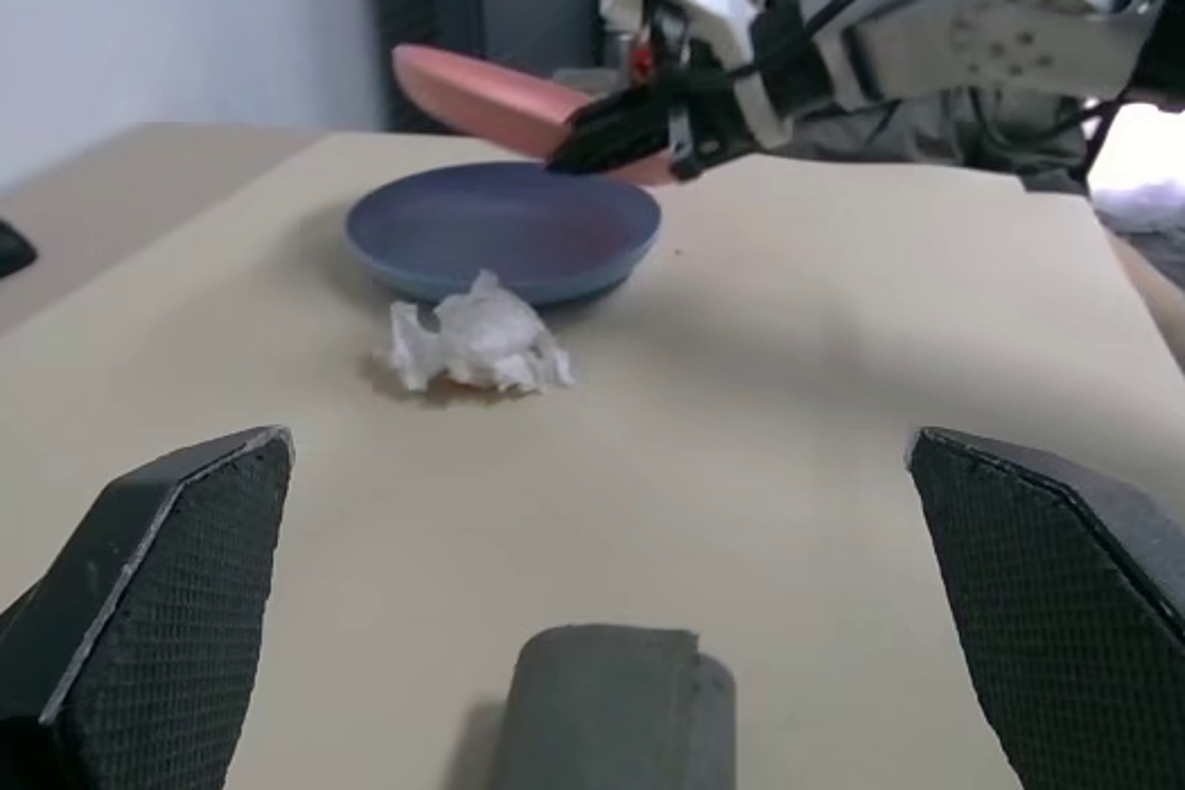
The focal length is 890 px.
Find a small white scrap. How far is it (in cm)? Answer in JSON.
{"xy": [488, 341], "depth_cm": 40.3}
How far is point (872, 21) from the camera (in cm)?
36.0
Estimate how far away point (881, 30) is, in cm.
36.1
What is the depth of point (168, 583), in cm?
7.0
